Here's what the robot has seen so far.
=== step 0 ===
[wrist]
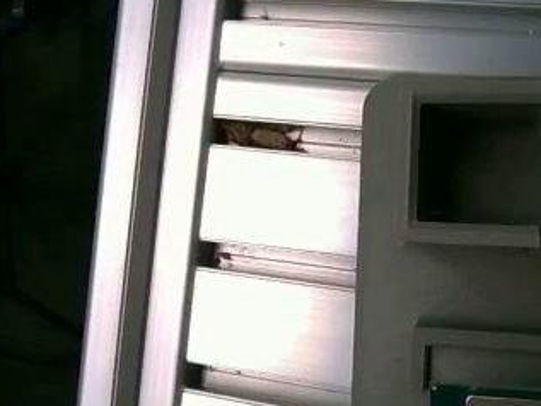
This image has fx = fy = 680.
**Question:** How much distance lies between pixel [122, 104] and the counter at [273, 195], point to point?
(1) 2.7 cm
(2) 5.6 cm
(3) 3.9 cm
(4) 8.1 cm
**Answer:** 2

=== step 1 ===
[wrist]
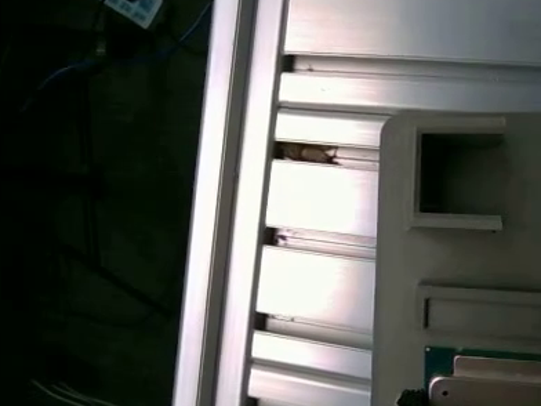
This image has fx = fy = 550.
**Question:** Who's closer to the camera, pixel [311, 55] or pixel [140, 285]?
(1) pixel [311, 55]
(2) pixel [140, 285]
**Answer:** 1

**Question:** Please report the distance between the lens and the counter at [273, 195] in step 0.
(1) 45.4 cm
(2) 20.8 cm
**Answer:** 2

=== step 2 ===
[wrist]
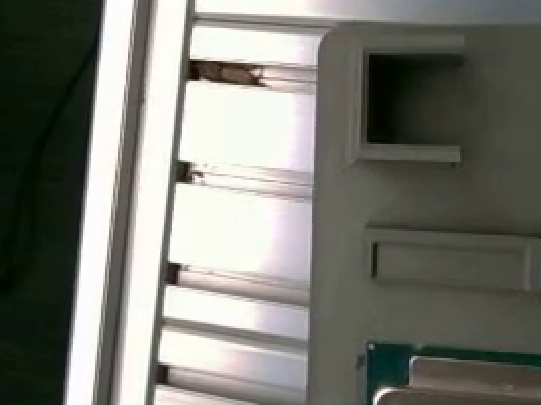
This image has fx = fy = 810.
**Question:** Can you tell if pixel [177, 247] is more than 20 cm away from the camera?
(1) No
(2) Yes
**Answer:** 2

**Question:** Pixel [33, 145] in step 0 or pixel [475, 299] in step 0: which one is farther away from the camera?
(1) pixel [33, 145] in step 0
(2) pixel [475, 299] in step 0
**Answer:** 1

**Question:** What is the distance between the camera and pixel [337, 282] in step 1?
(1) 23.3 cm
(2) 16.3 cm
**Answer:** 1

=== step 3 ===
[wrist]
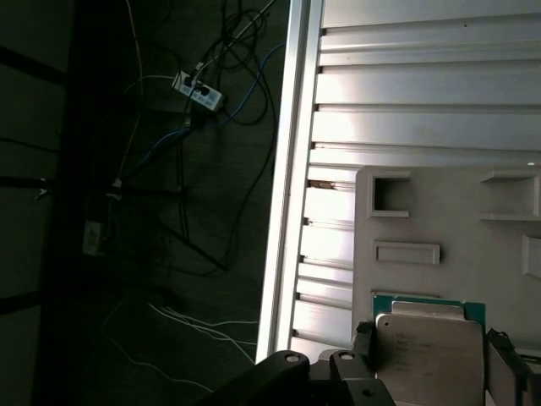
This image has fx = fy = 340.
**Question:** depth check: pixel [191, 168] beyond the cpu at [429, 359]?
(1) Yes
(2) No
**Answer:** 1

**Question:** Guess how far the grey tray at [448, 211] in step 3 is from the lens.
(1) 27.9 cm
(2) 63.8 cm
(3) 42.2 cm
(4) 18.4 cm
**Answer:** 1

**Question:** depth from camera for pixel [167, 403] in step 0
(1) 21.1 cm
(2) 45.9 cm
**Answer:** 1

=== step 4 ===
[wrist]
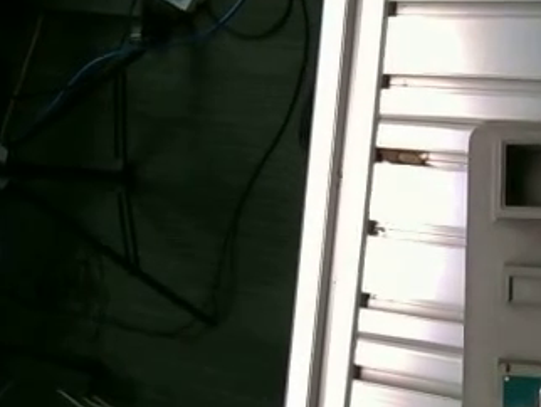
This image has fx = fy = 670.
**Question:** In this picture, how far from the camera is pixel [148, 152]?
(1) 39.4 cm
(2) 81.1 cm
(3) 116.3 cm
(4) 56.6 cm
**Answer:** 3

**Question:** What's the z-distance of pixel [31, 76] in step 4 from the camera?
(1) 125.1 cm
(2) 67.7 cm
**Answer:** 1

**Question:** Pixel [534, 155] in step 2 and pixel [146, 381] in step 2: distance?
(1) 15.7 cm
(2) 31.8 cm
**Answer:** 1

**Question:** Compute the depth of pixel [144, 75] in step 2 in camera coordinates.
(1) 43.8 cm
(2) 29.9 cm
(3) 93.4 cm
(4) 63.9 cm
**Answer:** 2

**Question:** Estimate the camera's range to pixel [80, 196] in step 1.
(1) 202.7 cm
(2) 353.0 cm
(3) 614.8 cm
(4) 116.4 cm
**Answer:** 4

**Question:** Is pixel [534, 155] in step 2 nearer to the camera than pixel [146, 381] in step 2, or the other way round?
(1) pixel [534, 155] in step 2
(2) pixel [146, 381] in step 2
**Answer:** 1

